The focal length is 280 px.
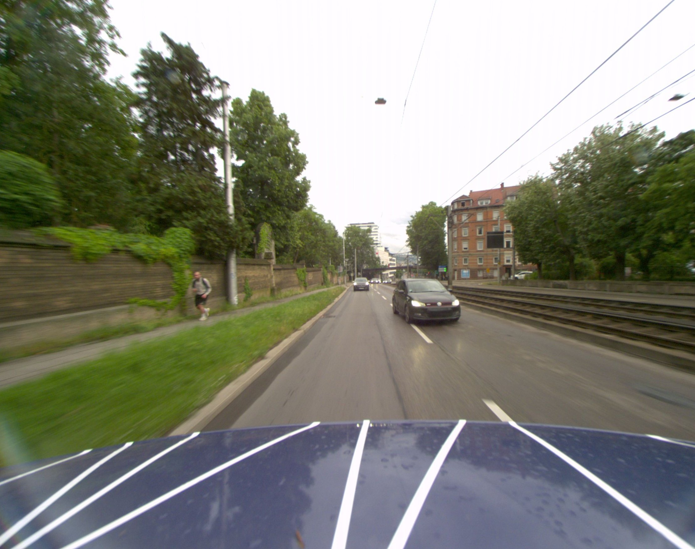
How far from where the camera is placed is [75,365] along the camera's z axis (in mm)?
5647

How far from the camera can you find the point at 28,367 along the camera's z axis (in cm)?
565

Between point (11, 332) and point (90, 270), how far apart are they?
199cm

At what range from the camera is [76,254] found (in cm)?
714

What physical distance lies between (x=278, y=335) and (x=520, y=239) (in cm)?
3760

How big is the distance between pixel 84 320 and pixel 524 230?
40771mm

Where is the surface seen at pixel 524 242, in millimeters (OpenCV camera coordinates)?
(22754, -4090, 34801)

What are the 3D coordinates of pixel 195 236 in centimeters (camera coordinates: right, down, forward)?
(-574, -143, 1134)

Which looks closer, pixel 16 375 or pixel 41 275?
pixel 16 375

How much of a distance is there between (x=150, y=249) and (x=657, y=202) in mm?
28438

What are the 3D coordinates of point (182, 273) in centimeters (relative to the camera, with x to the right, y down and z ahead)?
(-580, -2, 1059)

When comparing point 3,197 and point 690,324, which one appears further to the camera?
point 690,324

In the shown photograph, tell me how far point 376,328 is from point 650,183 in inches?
889

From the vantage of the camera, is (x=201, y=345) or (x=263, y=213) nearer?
(x=201, y=345)

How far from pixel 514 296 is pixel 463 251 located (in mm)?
52300

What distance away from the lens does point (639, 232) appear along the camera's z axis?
61.1 feet

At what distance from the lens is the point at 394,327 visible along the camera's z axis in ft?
28.4

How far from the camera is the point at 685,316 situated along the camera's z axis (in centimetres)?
758

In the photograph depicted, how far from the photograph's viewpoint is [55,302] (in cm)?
682

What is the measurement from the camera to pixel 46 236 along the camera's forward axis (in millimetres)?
6810

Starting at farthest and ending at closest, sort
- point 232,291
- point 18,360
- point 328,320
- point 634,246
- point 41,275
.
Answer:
point 634,246, point 232,291, point 328,320, point 41,275, point 18,360

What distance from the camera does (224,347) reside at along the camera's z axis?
19.4ft

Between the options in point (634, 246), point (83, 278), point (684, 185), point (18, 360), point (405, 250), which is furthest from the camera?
point (405, 250)
